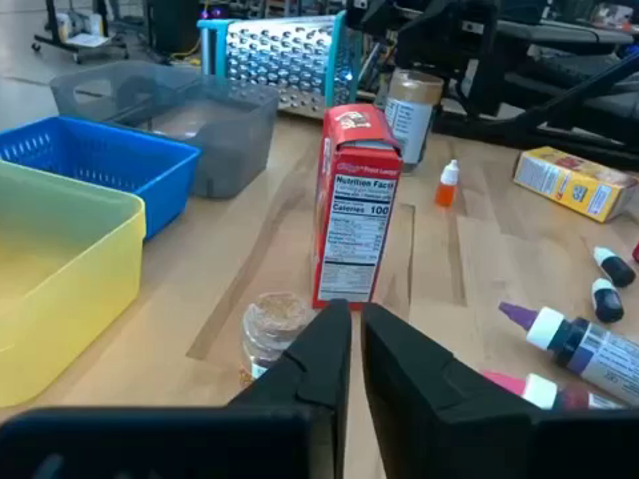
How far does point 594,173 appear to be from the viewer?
21.01 inches

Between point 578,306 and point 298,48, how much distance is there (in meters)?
0.490

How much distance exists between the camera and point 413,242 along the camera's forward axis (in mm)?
431

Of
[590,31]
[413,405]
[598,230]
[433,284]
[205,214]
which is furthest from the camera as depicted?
[590,31]

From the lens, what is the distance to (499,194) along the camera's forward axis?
55.1cm

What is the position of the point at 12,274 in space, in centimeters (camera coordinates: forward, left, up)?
(31.1, 22.5, -2.6)

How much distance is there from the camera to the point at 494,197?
0.543 m

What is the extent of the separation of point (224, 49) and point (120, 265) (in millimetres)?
523

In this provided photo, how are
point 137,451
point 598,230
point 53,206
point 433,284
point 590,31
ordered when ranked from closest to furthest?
point 137,451 < point 53,206 < point 433,284 < point 598,230 < point 590,31

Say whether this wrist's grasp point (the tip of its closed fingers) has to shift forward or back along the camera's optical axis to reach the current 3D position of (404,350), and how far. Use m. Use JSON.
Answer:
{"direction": "back", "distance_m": 0.032}

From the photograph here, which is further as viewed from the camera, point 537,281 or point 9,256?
point 537,281

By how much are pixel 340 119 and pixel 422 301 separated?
0.546ft

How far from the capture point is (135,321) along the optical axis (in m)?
0.299

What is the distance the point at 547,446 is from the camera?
3.5 cm

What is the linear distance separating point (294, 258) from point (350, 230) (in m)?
0.113

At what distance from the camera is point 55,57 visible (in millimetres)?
3129

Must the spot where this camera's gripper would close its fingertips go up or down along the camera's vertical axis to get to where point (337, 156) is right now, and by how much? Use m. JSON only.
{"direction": "up", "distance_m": 0.069}

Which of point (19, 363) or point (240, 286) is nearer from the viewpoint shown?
point (19, 363)

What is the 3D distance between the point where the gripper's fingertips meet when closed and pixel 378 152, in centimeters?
16.3

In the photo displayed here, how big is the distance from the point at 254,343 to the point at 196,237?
0.187 metres

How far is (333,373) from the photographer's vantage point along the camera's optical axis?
0.223 feet

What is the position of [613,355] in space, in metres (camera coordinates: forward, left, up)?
(0.266, -0.183, -0.072)

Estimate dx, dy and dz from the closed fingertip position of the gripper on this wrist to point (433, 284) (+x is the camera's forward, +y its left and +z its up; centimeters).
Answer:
(27.0, -9.1, -1.9)

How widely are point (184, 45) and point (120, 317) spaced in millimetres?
3973

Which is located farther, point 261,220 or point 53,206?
point 261,220

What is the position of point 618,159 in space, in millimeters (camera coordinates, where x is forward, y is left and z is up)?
(716, -498, 134)

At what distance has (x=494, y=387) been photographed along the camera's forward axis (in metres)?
0.064
